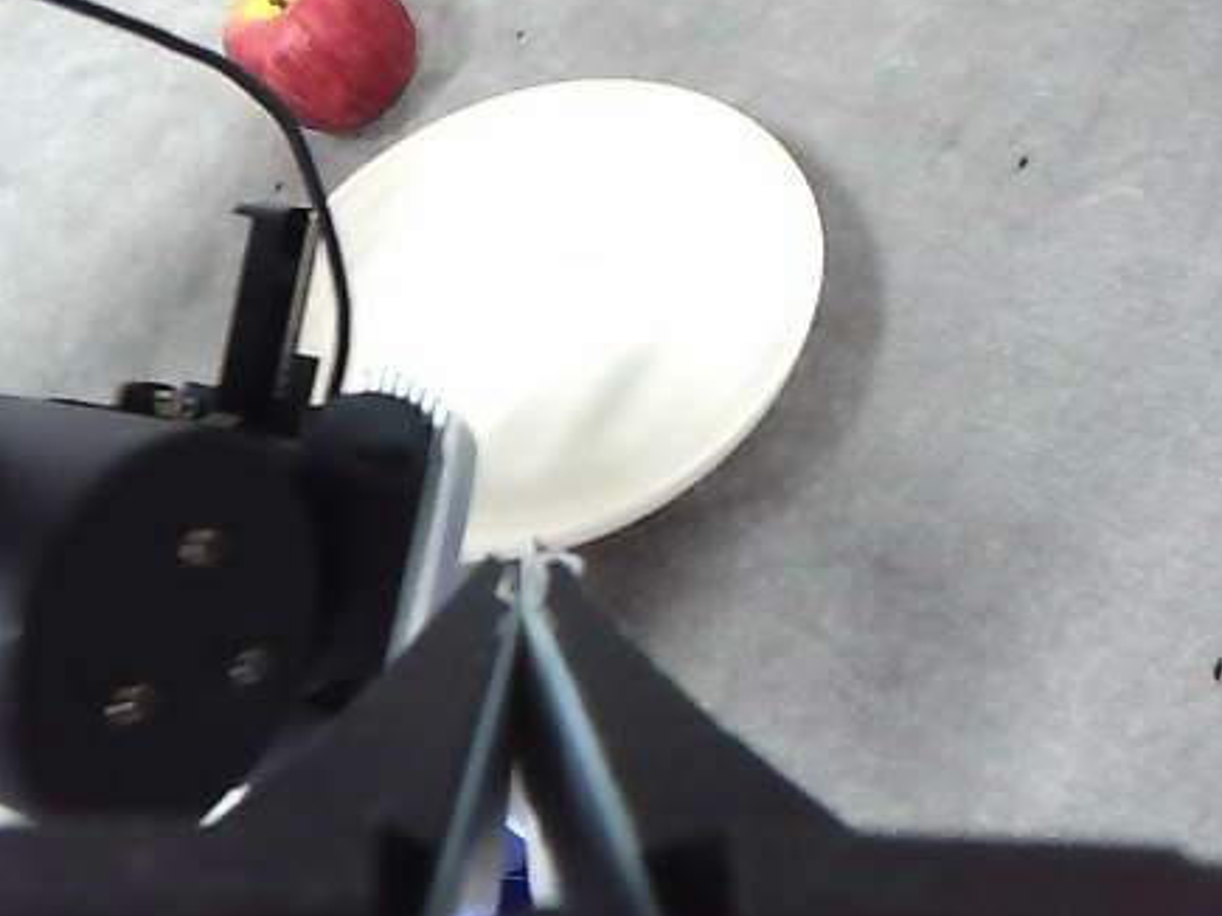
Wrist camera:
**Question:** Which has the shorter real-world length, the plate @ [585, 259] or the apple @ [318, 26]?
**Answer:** The apple

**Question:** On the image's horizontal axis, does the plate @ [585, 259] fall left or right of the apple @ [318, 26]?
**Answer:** Right

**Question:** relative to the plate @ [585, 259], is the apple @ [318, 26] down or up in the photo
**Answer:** Up

